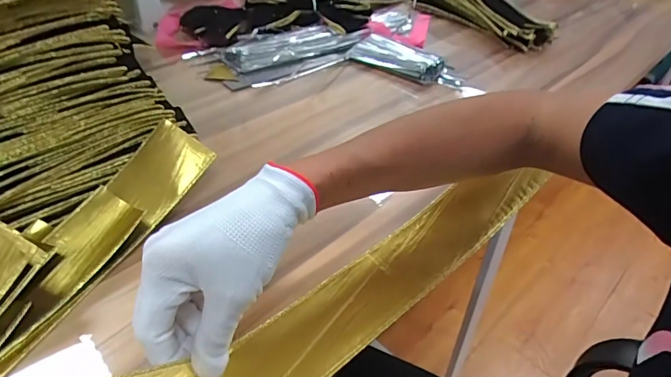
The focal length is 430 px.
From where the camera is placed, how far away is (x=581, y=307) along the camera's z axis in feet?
4.436

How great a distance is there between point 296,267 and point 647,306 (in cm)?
147.8

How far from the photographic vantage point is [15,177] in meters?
0.340

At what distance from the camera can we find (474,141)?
0.317 m

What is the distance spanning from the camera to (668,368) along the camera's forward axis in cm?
21.9

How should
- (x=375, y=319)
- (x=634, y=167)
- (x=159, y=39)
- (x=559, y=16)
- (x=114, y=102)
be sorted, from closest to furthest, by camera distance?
(x=634, y=167), (x=375, y=319), (x=114, y=102), (x=159, y=39), (x=559, y=16)

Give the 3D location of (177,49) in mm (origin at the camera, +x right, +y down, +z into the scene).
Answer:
(-244, -214, 668)

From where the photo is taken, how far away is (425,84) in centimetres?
60.2

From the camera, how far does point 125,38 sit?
428mm

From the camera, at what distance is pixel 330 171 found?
282 millimetres

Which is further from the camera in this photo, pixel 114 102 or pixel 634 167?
pixel 114 102

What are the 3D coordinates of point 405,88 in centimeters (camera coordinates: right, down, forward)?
(9.7, -14.0, 60.3)

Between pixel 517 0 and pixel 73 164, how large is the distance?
0.949m

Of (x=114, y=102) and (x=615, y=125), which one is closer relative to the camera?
(x=615, y=125)

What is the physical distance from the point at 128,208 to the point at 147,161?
4.9 centimetres

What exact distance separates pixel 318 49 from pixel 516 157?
1.336ft

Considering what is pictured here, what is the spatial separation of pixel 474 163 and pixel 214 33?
0.523 metres

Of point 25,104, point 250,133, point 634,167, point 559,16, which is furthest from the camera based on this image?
point 559,16

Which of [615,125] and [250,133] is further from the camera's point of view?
[250,133]

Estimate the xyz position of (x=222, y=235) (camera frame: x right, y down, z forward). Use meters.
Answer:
(-0.066, 0.027, 0.249)

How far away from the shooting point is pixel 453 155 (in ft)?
1.050

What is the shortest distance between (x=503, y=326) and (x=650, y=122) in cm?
113.8

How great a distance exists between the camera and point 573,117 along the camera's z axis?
1.044ft
